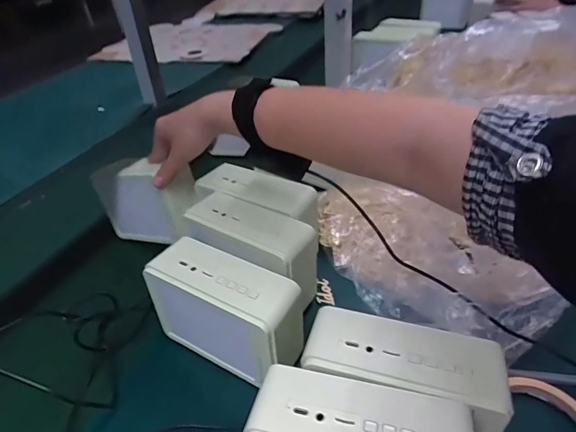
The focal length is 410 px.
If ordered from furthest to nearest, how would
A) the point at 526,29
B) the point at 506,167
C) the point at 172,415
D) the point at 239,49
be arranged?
the point at 239,49
the point at 526,29
the point at 172,415
the point at 506,167

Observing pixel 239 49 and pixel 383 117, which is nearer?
pixel 383 117

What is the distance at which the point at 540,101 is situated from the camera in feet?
1.723

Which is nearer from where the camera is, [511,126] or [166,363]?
[511,126]

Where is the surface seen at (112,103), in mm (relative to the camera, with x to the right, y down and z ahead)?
(-409, -263, 967)

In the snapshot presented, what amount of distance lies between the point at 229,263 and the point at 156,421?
164 mm

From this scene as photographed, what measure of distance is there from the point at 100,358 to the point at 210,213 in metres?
0.183

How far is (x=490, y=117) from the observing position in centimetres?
25.3

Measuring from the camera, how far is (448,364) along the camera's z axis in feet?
0.936

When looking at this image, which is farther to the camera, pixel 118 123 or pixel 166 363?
pixel 118 123

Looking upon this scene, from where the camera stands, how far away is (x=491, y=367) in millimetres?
283

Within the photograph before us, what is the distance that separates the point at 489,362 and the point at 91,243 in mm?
549

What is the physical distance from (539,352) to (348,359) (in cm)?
21.0

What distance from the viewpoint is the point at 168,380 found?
0.410 meters

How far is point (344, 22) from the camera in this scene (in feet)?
2.236

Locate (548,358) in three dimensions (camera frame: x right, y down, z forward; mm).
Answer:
(238, 130, 379)

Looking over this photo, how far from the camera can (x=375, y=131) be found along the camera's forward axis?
312mm

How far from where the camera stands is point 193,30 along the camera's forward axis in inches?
57.25

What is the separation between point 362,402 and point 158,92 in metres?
0.855

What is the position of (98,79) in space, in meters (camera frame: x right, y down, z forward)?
(-0.462, -0.332, 1.012)

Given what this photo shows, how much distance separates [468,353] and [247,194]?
268 millimetres

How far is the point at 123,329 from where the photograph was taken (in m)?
0.438

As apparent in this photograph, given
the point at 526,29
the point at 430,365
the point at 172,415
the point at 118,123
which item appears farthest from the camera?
the point at 118,123
